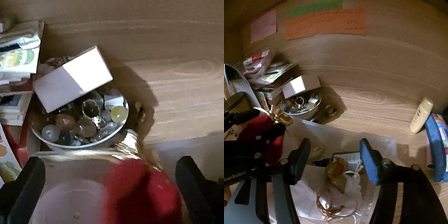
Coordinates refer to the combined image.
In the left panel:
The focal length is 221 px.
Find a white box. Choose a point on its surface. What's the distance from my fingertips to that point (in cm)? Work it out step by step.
Where the fingertips would meet: at (110, 160), depth ≈ 13.1 cm
White box: at (72, 78), depth ≈ 19.6 cm
Forward = object depth - fingertip depth = 19.6 - 13.1 = 6.5 cm
Right of the fingertips ≈ -3.5 cm
Down from the fingertips ≈ -5.7 cm
Distance = √(forward² + right² + down²) = √(6.5² + (-3.5)² + (-5.7)²) = 9.3 cm
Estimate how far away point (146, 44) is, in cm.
26.4
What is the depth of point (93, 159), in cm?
16.1
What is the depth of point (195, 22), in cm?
25.4
